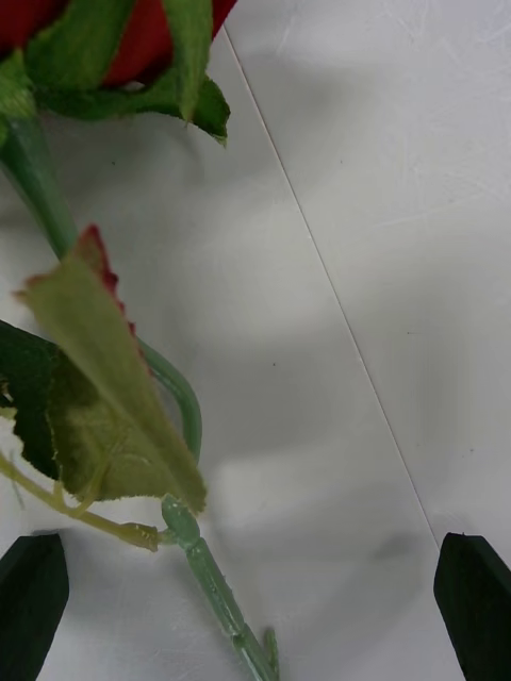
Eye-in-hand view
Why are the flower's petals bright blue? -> The petals aren't blue; the part of them in view is red.
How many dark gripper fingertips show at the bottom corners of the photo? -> Two
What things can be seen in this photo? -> An artificial-looking red rose with a green stem and leaves, a pale scuffed surface with a thin line across it, and two dark gripper fingers.
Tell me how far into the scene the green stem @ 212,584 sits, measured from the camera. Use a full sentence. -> Relative to the camera, the green stem @ 212,584 sits at a depth of 107 millimeters.
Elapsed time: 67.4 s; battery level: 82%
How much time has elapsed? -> The elapsed time is 67.4 s.
